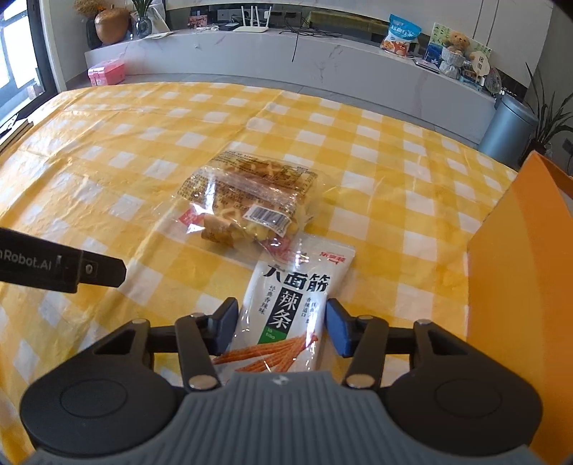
Q: From the camera, how far is the point at [338, 194] (inches)?
A: 9.3 in
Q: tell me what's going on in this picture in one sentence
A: a black gripper is reaching toward two food packets on a table with a yellow and white checkered cloth, with an orange box off to the right.
Q: which is deeper the white packet at [292, 304] or the point at [361, 68]
A: the point at [361, 68]
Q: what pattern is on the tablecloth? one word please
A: checkered
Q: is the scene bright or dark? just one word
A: bright
Q: Depth to the point at [85, 64], please. Use inches.
A: 61.4 in
Q: Please report the distance between the lens and the point at [91, 275]. Use inches.
A: 4.4 in
